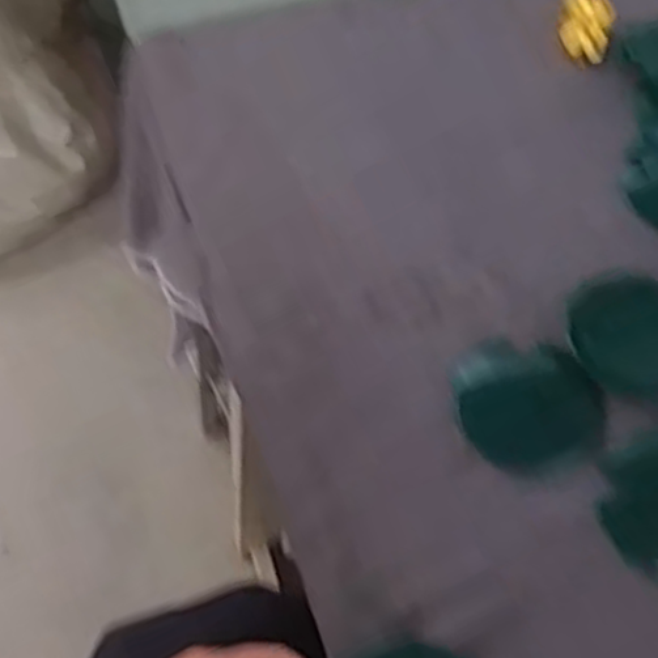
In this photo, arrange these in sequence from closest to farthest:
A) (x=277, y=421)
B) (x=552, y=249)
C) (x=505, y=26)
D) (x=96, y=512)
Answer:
(x=277, y=421)
(x=552, y=249)
(x=505, y=26)
(x=96, y=512)

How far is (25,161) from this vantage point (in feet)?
3.673

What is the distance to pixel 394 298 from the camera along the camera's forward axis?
0.544m

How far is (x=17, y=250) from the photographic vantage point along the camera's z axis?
4.089ft

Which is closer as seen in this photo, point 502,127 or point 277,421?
point 277,421

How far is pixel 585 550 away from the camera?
1.602 feet

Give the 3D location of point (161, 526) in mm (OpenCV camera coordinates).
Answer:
(-198, 232, 1112)

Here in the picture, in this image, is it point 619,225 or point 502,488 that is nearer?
point 502,488

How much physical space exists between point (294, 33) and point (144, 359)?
2.041 feet

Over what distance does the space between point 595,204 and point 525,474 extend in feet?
0.584

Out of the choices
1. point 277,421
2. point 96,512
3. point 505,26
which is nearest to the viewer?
point 277,421

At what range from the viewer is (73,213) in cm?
124.6

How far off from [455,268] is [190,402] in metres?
0.639

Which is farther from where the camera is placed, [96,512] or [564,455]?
[96,512]

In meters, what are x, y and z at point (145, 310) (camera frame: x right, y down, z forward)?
(-0.232, -0.024, 1.184)

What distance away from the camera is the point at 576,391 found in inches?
20.91

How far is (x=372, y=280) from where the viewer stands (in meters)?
0.546

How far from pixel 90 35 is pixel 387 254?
860mm

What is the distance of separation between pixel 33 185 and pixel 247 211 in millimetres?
678

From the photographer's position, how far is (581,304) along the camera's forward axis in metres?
0.550

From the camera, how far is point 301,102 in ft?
1.952

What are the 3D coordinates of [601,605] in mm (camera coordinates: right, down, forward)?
(125, 129, 474)

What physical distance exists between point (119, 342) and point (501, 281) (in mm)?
720
